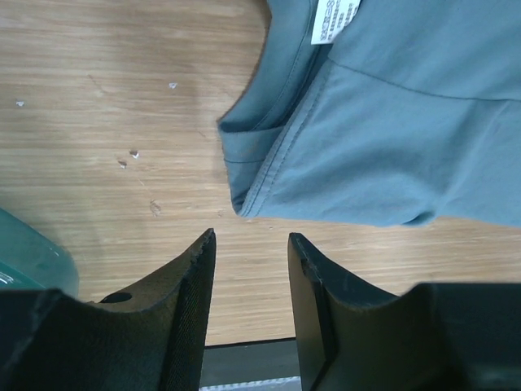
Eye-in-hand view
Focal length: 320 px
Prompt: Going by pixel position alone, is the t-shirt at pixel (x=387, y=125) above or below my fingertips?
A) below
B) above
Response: B

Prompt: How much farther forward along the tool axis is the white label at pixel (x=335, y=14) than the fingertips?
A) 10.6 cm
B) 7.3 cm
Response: B

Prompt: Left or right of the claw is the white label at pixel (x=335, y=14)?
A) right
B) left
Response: A

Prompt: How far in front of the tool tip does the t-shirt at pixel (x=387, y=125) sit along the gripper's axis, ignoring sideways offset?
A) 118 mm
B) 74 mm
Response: B

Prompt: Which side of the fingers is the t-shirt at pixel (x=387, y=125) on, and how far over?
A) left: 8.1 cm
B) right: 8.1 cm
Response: B

